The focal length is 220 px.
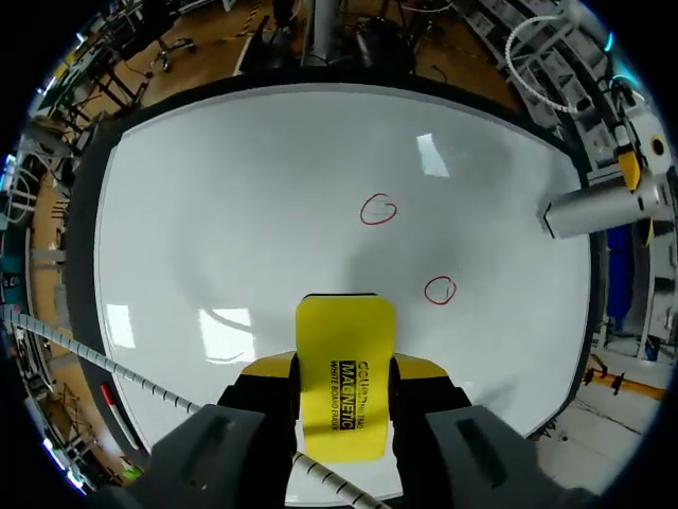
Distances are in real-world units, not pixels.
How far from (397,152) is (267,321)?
0.209 metres

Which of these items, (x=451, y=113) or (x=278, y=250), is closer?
(x=278, y=250)

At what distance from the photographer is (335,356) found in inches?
3.64

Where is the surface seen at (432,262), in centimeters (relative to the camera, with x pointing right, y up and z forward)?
(8.6, -0.3, 20.6)

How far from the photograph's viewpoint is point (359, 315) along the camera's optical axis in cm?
9.7

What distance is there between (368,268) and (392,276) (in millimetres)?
24

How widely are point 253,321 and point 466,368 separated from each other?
0.235 meters

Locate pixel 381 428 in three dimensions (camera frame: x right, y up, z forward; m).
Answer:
(0.019, -0.087, 0.090)

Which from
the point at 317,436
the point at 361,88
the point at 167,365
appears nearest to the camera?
the point at 317,436

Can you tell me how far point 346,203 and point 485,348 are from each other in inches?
9.00

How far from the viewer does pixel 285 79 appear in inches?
7.81

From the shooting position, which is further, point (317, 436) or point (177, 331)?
point (177, 331)

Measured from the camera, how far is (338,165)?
200mm

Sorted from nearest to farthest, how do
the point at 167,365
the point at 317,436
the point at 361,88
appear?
the point at 317,436 < the point at 167,365 < the point at 361,88

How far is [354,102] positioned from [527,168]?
0.269m

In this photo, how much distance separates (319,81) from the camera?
7.98 inches

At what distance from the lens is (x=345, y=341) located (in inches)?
3.70

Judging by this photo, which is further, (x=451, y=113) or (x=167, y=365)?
(x=451, y=113)

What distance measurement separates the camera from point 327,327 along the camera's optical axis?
0.095 m

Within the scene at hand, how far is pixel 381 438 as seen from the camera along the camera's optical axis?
8.9cm

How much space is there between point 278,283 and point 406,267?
0.118 meters

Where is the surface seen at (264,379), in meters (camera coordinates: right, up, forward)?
(-0.031, -0.046, 0.073)

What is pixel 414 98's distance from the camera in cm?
21.3
